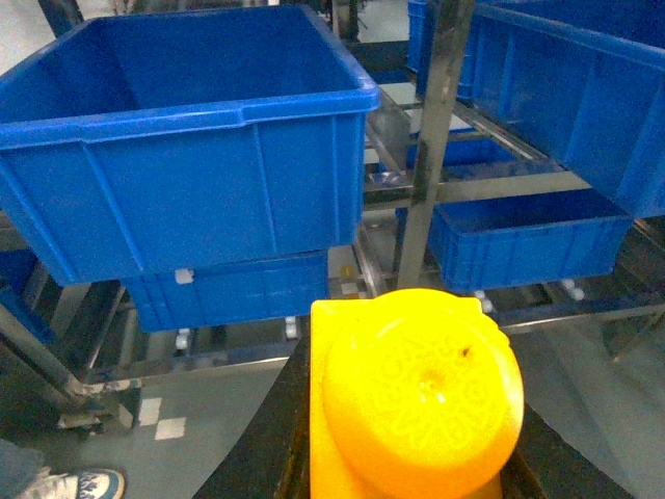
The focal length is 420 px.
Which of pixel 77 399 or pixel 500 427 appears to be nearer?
pixel 500 427

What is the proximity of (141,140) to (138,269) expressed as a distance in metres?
0.14

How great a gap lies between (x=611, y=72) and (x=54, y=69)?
0.67 metres

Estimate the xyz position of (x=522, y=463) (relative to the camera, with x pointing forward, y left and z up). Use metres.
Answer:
(0.066, -0.027, -0.032)

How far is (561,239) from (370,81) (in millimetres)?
712

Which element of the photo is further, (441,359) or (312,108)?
(312,108)

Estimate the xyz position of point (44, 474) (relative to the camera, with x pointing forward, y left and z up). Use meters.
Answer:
(0.843, 0.603, -0.426)

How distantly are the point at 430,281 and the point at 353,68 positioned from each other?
72.7 centimetres

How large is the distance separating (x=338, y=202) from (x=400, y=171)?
0.767ft

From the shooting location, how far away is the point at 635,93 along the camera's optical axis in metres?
0.46

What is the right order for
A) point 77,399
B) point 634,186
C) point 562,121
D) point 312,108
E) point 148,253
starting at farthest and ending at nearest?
point 77,399, point 562,121, point 634,186, point 148,253, point 312,108

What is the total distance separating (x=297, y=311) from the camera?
911 mm

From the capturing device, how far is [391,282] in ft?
3.08

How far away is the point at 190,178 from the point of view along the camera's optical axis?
1.183ft

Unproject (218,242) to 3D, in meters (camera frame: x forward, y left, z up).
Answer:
(0.411, 0.124, 0.018)

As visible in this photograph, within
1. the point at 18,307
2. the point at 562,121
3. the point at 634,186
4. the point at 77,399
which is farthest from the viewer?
the point at 77,399

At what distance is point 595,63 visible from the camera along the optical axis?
495mm

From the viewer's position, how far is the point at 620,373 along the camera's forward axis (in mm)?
1120

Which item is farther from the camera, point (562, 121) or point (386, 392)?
point (562, 121)

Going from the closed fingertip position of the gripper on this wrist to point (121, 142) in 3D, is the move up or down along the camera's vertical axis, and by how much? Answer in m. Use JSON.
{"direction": "up", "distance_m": 0.116}

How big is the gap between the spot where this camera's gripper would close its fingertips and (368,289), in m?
0.92

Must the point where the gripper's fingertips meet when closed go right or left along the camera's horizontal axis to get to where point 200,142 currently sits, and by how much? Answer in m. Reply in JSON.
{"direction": "left", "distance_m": 0.127}

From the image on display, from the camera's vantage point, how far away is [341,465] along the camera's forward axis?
0.07m

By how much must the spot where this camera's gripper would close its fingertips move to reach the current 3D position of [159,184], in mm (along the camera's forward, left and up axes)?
(260, 168, 88)

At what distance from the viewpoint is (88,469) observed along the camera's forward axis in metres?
0.95

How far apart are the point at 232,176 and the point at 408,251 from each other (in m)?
0.37

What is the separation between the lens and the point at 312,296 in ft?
2.94
